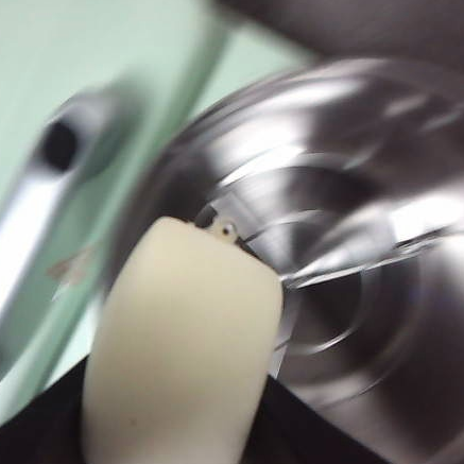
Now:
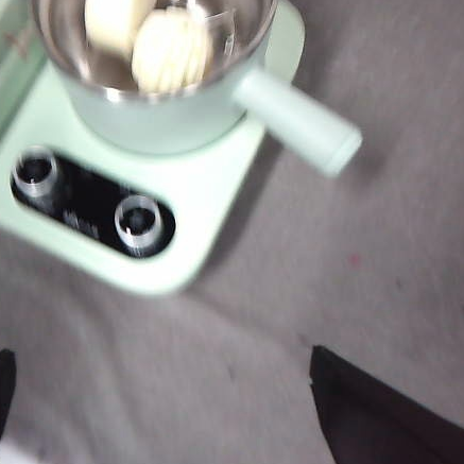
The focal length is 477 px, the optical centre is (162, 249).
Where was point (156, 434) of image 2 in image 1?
out of view
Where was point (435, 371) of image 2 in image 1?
out of view
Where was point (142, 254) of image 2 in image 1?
out of view
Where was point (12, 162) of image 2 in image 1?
hidden
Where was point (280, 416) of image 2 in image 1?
out of view
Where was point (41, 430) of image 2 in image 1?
out of view
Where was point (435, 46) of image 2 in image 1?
out of view
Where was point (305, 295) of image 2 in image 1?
out of view
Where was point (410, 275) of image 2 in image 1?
out of view
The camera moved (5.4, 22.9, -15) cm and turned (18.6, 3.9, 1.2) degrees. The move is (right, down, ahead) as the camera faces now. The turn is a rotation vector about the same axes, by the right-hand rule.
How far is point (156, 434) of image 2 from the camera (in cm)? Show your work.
Match in image 1: out of view, so can't triangulate
Depth by eye: about 36.9 cm
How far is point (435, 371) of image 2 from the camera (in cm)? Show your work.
Match in image 1: out of view, so can't triangulate
Depth by eye: about 36.4 cm
